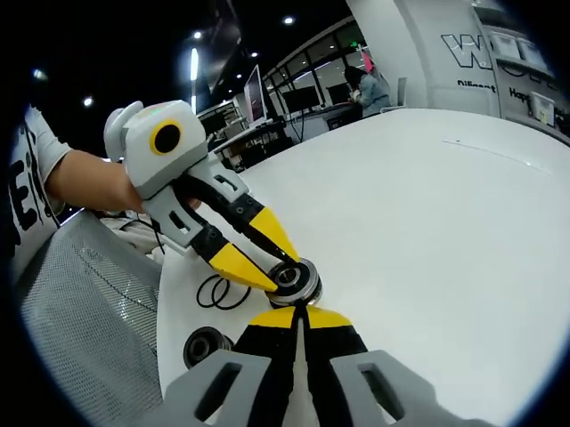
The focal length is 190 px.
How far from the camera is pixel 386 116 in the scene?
65.8cm

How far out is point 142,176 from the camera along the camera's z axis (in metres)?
0.086

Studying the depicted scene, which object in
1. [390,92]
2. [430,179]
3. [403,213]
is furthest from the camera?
[390,92]

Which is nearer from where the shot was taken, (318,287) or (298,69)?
(318,287)

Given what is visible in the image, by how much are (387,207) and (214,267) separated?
0.174 metres

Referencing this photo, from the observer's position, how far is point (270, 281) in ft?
0.400

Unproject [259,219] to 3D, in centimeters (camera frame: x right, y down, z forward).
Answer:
(-2.5, 0.1, 13.9)

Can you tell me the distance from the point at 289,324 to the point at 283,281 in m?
0.048

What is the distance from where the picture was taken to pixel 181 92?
2.847 m

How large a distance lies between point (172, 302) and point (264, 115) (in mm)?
688

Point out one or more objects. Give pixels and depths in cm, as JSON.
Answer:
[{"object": "wheel", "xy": [298, 278], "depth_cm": 12.5}]

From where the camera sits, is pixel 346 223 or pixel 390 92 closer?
pixel 346 223

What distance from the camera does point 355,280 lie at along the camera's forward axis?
0.424 feet

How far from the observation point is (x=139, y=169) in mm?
83

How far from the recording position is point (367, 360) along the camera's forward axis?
0.047 m

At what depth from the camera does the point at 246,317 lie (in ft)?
0.438

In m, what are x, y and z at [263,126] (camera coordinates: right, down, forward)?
(-0.113, -0.344, 0.646)

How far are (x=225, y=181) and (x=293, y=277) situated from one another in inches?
3.66
